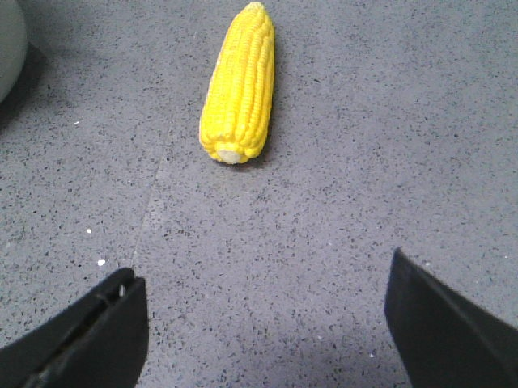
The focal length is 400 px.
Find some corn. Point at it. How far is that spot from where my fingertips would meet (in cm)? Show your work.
Where the fingertips would meet: at (266, 293), depth ≈ 11.7 cm
Corn: at (235, 119), depth ≈ 28.5 cm
Forward = object depth − fingertip depth = 28.5 − 11.7 = 16.8 cm
Right of the fingertips ≈ -1.8 cm
Down from the fingertips ≈ -7.9 cm
Straight-line distance = √(forward² + right² + down²) = √(16.8² + (-1.8)² + (-7.9)²) = 18.7 cm
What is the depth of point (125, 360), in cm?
10.1
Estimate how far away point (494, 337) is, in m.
0.07
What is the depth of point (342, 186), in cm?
30.5
